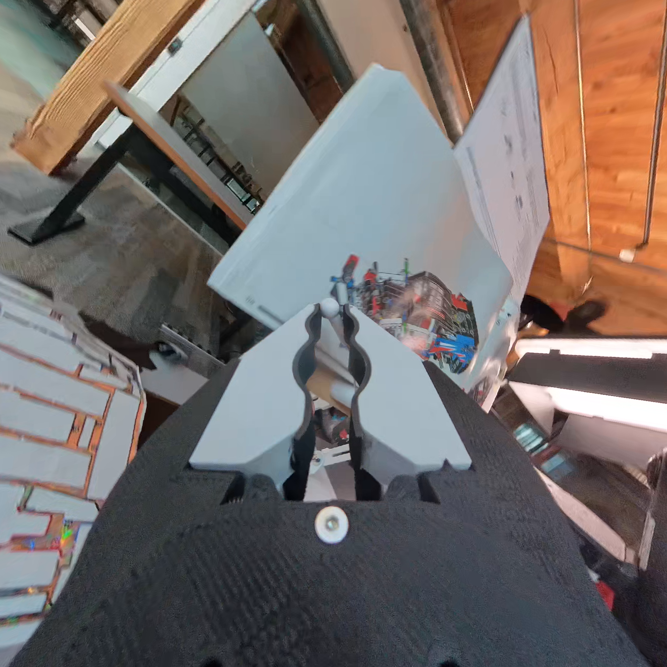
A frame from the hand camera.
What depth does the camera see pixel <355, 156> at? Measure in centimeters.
17.9 cm

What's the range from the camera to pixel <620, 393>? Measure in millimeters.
375 mm

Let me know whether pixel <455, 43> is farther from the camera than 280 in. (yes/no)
No

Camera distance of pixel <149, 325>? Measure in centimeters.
147.8 cm

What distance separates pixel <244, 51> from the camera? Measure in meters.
2.603 m

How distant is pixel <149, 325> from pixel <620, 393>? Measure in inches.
68.9 in

